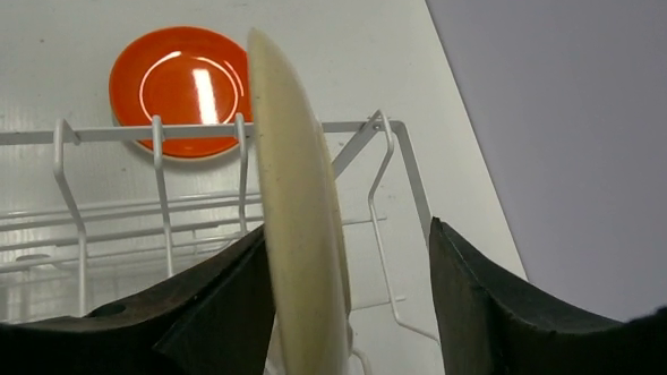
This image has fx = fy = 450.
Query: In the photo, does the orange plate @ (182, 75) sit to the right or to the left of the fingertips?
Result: left
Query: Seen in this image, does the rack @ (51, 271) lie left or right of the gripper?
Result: left
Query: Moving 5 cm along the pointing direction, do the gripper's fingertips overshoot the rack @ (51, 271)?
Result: no
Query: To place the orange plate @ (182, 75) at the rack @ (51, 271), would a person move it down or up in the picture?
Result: down
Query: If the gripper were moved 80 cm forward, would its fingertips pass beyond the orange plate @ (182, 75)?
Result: yes
